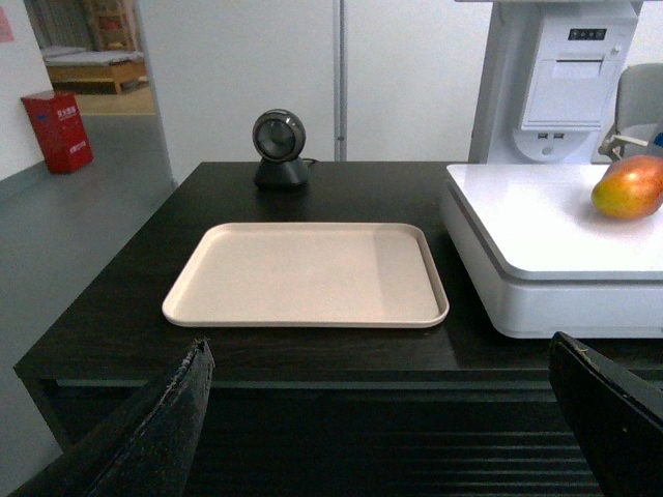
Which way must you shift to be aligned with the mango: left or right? Right
